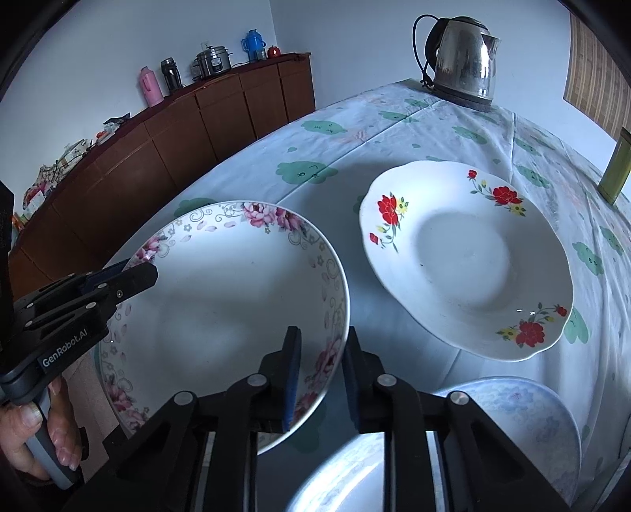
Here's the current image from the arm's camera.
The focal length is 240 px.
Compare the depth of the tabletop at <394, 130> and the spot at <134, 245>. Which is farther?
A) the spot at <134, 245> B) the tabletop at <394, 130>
B
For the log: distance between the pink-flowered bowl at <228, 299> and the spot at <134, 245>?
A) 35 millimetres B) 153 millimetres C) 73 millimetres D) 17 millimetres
B
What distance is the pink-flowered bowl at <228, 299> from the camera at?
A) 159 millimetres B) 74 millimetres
A
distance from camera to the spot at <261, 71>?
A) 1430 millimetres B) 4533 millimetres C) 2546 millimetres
A
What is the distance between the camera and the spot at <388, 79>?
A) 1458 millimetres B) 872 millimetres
A
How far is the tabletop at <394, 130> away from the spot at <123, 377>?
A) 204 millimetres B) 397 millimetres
B
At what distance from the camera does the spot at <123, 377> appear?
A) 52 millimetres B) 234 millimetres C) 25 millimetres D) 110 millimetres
D
